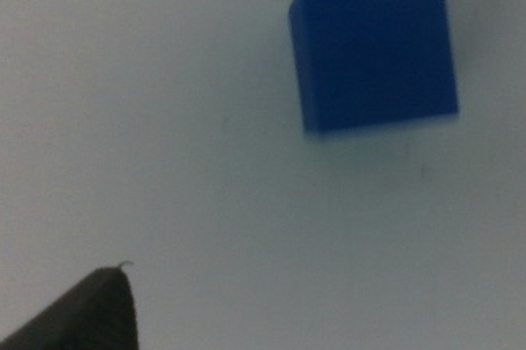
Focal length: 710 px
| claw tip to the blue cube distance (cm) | 14 |
